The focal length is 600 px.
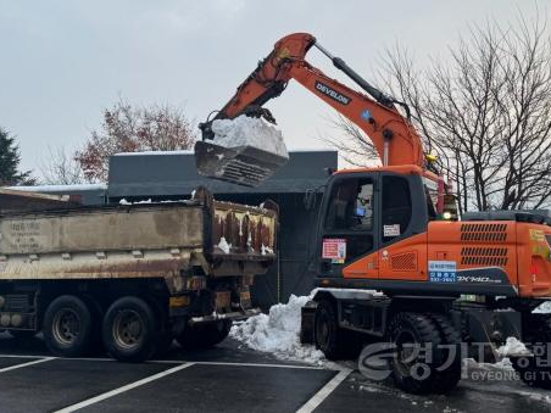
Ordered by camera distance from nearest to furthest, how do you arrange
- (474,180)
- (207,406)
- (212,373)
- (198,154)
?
(207,406) → (212,373) → (198,154) → (474,180)

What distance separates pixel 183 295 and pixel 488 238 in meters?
4.74

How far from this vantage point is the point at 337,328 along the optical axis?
9.93 metres

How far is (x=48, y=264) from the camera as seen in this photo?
34.6 feet

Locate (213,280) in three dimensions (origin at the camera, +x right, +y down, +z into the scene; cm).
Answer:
(-108, 130, 1050)

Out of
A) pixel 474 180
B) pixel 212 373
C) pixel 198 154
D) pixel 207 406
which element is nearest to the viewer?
pixel 207 406

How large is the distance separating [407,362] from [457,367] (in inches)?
24.0

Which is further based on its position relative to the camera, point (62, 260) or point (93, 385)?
point (62, 260)

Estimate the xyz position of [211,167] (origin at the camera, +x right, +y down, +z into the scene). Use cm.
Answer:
(-113, -69, 1062)

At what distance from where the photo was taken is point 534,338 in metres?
8.39

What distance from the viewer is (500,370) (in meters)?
9.48

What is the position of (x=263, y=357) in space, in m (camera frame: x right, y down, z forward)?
(-0.20, 2.64, 10.53)

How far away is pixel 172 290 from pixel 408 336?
373 cm

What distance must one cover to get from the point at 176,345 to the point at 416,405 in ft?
19.7

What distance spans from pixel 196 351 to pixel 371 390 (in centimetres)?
431

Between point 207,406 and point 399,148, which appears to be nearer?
point 207,406

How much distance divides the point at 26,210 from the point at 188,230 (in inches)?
145

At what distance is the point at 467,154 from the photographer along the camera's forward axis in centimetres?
1502

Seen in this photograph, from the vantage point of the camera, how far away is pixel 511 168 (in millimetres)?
14425

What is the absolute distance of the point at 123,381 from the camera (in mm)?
8343

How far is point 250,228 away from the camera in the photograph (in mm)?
11076

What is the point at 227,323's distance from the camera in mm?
11457

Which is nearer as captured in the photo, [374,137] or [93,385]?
[93,385]
